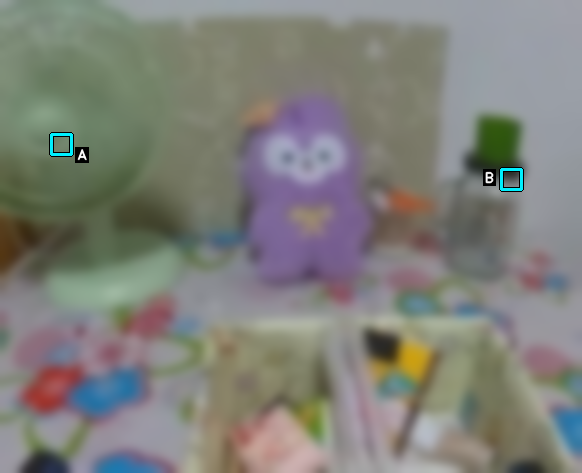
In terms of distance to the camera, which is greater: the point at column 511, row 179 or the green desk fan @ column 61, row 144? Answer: point at column 511, row 179
